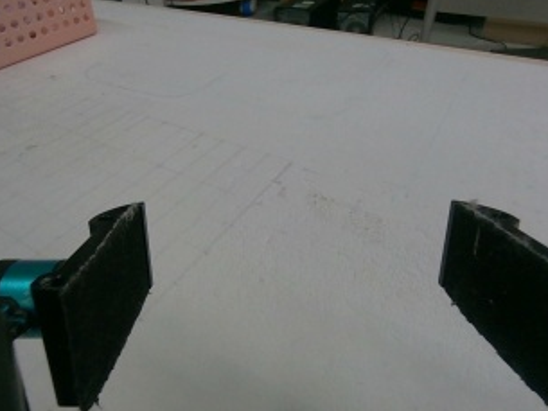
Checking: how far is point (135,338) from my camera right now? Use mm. 166 millimeters
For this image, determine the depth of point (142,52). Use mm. 443 millimeters
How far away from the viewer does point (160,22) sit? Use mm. 533 millimeters
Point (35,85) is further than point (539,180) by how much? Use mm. 131 millimeters
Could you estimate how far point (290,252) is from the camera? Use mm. 204 millimeters
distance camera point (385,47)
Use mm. 433 millimeters
